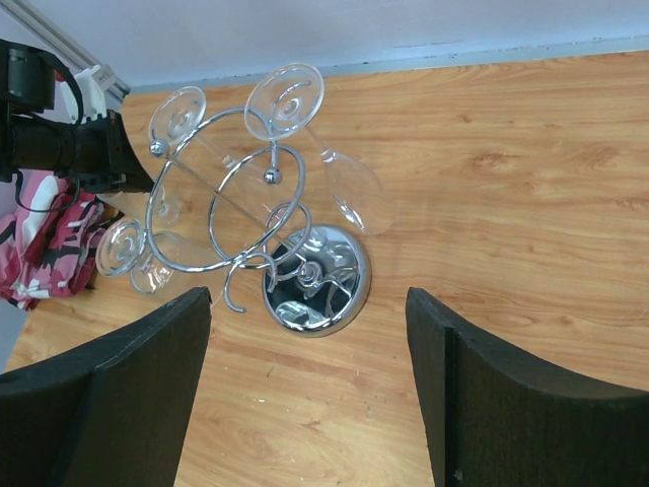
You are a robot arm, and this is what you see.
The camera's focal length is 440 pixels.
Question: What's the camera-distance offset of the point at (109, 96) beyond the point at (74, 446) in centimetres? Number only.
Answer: 86.2

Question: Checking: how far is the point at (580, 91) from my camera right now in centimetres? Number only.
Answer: 51.6

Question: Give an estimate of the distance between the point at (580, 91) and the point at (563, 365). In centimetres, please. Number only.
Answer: 32.3

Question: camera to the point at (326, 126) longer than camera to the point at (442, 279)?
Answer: yes

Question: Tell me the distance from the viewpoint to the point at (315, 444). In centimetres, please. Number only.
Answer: 49.0

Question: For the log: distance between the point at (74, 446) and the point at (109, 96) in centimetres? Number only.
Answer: 102.2

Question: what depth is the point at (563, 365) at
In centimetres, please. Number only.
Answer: 42.2

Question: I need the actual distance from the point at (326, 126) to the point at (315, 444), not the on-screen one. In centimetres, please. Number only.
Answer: 43.6

